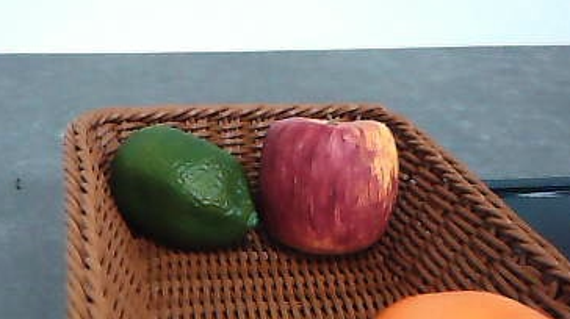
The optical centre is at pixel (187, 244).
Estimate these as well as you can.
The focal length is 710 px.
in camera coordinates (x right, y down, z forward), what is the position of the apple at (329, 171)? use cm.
(6.7, -3.5, 33.7)
